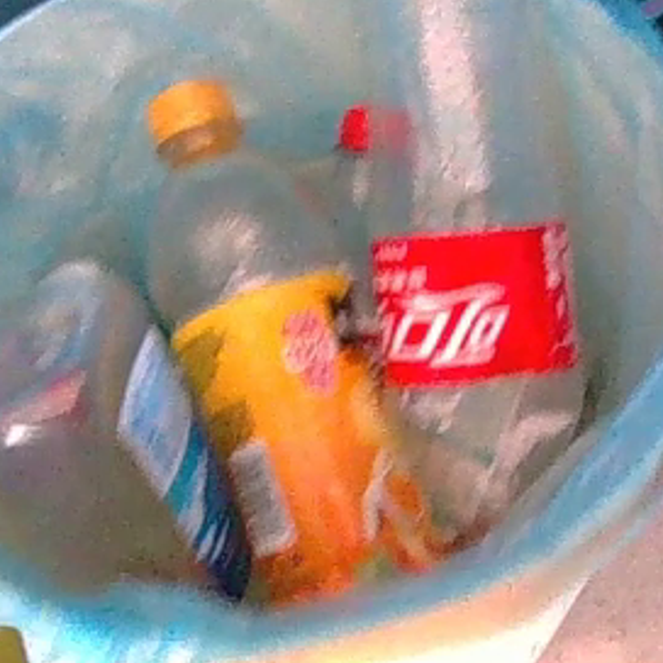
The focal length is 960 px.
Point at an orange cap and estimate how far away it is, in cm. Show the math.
Pixel: (188, 103)
Endpoints: (146, 119), (231, 96)
Apparent size = √((231 − 146)² + (119 − 96)²) = 88 px
Physical size ≈ 3.0 cm
Distance from the camera = focal length × physical size ÷ apparent size = 960 × 3.0 ÷ 88 = 32.7 cm
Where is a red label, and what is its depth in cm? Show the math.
Pixel: (471, 303)
Endpoints: (378, 314), (568, 298)
Apparent size = √((568 − 378)² + (314 − 298)²) = 191 px
Physical size ≈ 5.8 cm
Distance from the camera = focal length × physical size ÷ apparent size = 960 × 5.8 ÷ 191 = 29.2 cm
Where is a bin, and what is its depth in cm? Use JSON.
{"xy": [15, 169], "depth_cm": 33.0}
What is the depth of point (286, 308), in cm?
29.8
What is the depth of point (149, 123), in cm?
33.2
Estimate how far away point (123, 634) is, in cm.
21.3
